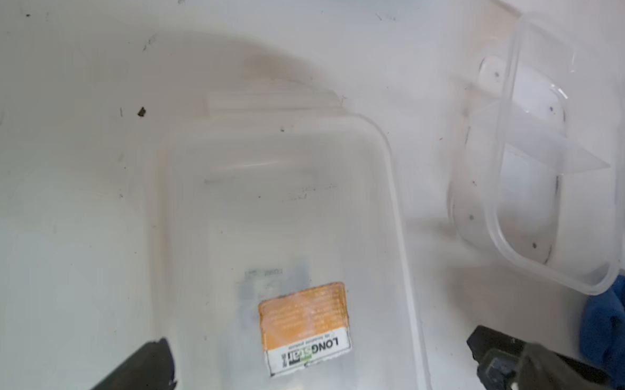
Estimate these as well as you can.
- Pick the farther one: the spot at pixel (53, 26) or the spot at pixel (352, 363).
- The spot at pixel (53, 26).
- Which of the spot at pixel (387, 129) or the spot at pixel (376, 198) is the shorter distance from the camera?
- The spot at pixel (376, 198).
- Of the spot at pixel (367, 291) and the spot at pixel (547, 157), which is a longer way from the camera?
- The spot at pixel (547, 157).
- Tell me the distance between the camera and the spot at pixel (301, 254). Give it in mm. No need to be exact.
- Around 162 mm.
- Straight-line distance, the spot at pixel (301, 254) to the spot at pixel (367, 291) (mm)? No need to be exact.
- Around 36 mm.
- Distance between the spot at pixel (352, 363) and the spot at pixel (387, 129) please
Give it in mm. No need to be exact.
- Around 166 mm.
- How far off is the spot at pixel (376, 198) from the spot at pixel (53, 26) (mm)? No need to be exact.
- Around 207 mm.
